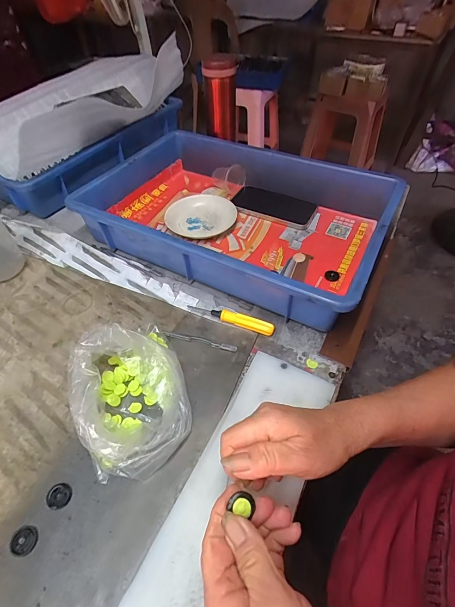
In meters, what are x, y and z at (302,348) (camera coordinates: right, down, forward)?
(0.090, 0.054, 0.382)

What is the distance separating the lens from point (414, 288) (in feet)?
4.097

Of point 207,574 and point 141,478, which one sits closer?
point 207,574

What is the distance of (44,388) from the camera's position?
357 mm

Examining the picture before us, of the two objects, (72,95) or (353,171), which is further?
(72,95)

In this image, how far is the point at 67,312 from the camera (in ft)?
1.396

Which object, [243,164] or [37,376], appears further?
[243,164]

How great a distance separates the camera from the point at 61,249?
50.2cm

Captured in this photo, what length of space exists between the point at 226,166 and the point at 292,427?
1.624ft

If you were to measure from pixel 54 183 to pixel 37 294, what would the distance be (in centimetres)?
21.1

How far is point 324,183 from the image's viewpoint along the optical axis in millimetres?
526

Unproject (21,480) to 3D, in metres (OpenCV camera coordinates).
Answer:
(-0.192, 0.165, 0.297)

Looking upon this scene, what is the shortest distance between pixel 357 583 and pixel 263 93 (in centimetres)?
156.4

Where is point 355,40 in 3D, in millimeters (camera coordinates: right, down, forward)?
(416, -855, 1036)

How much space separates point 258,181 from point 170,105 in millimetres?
299

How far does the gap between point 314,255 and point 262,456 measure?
0.329 meters

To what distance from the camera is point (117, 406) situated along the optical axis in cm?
33.8

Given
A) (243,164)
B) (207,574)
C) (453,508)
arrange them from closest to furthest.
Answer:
(207,574), (453,508), (243,164)

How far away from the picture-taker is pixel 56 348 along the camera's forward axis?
15.28 inches

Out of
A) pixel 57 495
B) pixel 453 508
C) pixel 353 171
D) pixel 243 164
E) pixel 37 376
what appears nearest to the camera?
pixel 453 508

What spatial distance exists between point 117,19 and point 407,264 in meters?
1.566

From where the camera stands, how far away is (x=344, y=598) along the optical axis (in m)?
0.284

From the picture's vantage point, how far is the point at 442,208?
55.65 inches
